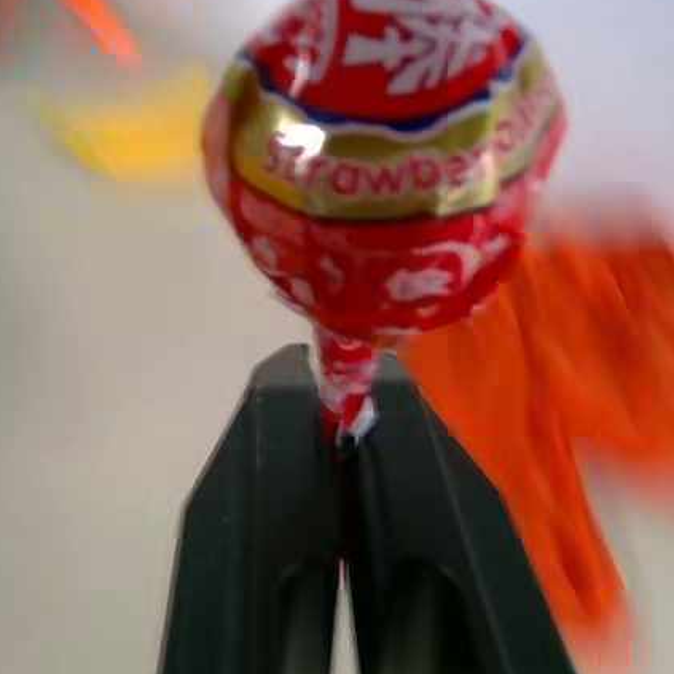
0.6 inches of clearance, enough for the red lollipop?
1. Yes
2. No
2
